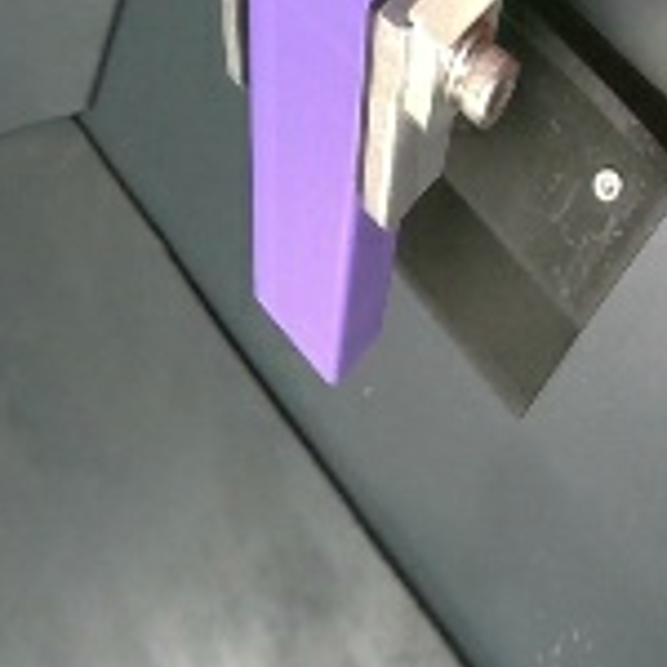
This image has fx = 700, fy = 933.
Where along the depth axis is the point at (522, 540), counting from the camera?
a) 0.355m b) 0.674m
a
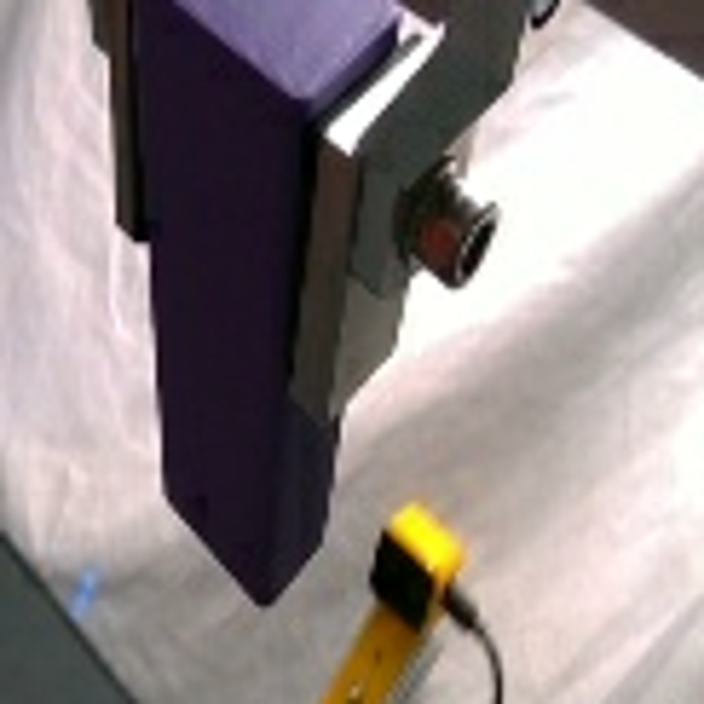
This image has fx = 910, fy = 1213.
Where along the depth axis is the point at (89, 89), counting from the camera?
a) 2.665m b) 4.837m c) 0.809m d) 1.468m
c
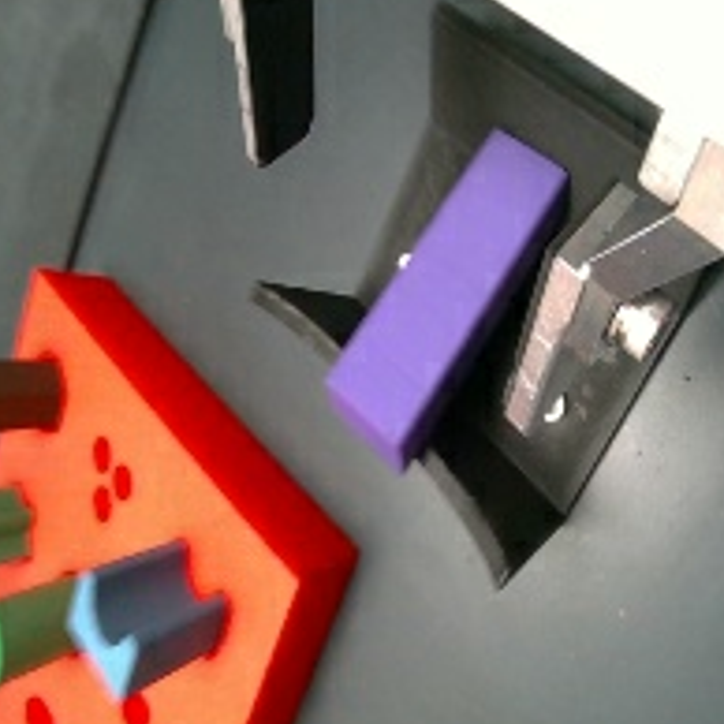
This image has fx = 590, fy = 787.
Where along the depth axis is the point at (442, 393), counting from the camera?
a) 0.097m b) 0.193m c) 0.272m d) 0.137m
b
